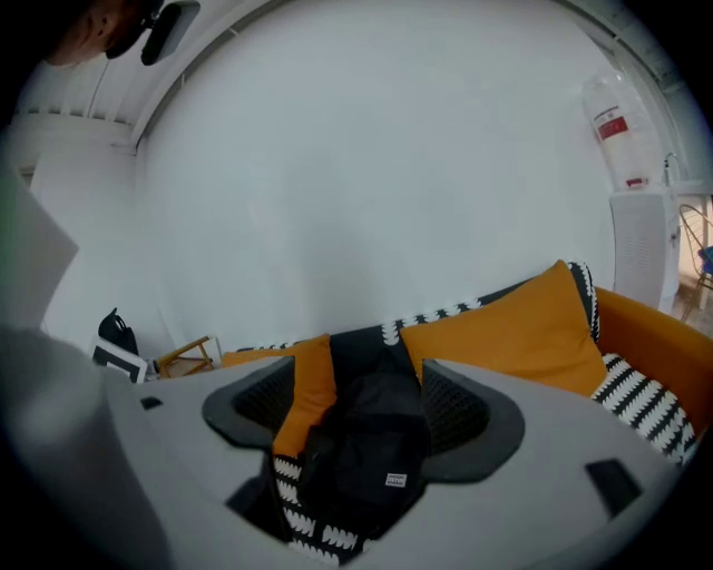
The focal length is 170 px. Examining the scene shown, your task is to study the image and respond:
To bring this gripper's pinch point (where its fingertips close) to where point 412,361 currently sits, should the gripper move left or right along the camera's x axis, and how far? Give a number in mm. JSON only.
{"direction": "right", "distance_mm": 151}

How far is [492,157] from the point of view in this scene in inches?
13.38

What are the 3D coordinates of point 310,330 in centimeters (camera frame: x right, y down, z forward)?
(-16.8, 18.2, 59.1)

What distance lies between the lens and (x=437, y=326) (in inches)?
14.76

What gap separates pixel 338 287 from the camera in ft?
1.735

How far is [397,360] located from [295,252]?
1.492ft

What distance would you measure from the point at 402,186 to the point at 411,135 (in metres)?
0.162

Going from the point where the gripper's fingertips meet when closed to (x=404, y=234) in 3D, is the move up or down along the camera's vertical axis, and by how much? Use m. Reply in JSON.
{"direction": "up", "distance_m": 0.181}

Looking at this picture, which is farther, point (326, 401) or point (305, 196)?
point (305, 196)

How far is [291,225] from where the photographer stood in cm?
51.4

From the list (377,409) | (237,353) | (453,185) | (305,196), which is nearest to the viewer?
(377,409)

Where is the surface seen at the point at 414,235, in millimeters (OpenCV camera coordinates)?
(163, -124, 446)

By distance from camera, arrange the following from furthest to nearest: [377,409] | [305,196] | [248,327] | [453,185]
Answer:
1. [248,327]
2. [305,196]
3. [453,185]
4. [377,409]

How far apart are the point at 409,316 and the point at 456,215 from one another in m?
0.324

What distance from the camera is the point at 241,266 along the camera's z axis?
0.599 metres

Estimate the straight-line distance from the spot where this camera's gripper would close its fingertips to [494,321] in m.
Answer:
0.382

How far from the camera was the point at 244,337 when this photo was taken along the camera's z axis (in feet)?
2.270

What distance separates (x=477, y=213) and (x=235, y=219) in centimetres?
82.7

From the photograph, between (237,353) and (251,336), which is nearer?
(237,353)

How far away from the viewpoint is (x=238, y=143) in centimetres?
48.1

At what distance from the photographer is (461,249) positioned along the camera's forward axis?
0.425 meters

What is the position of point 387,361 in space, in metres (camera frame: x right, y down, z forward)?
(0.088, 0.230, 0.447)

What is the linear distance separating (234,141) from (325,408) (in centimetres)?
100.8

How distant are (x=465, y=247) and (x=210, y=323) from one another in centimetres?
120.1

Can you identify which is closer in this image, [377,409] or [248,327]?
[377,409]

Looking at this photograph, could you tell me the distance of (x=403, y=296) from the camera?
0.492m

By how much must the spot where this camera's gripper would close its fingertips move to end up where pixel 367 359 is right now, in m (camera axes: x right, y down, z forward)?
(0.039, 0.183, 0.369)
